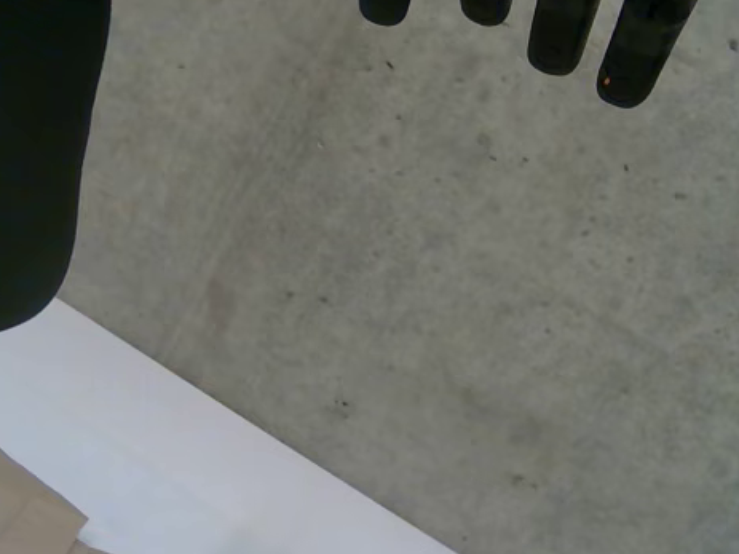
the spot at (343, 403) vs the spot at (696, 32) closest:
The spot at (696, 32)
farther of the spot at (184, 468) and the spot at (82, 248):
The spot at (82, 248)
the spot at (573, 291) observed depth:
0.65 m
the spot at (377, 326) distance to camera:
0.70 m
